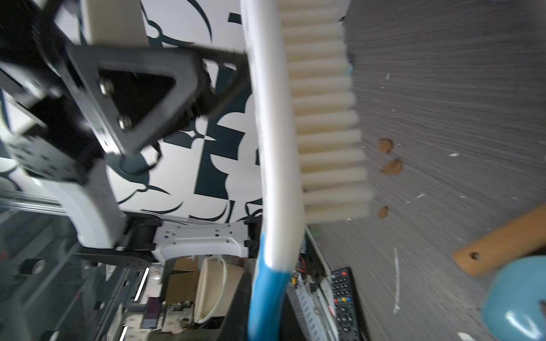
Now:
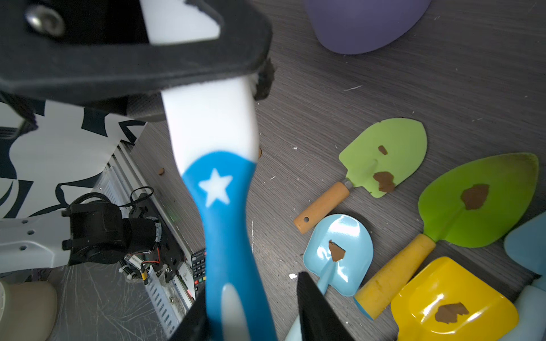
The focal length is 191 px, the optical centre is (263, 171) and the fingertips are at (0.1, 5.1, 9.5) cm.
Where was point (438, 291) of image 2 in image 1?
out of view
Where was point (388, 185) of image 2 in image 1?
out of view
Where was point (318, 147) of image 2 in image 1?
[500, 148]
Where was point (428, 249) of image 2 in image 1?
out of view
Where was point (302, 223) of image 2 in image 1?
[467, 260]
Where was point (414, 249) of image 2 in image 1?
out of view
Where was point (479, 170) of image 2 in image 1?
out of view
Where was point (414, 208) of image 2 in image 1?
out of view
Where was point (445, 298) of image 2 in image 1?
out of view
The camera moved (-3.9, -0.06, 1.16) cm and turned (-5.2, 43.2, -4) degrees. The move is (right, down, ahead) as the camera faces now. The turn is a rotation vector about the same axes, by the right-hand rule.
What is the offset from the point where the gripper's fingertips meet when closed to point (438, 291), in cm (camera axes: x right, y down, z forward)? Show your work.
Match in image 1: out of view, so can't triangulate
Depth ≈ 19.1 cm
Right of the camera ≈ 17.6 cm
Down from the camera ≈ 11.2 cm
From the fingertips = (right, down, depth) - fingertips = (17.6, 11.2, 19.1) - (0.1, 5.1, 9.5) = (17.5, 6.1, 9.6) cm
Between the fingers? no
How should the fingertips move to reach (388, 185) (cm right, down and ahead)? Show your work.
Match in image 1: out of view, so can't triangulate
Depth ≈ 23.0 cm
Right of the camera = (x - centre x) · depth / focal length = (388 - 263) · 23.0 / 191 = 15.1 cm
Down from the camera = (y - centre y) · depth / focal length = (185 - 171) · 23.0 / 191 = 1.7 cm
From the fingertips = (right, down, depth) - fingertips = (15.1, 1.7, 23.0) - (0.1, 5.1, 9.5) = (15.0, -3.4, 13.5) cm
Between the fingers? no
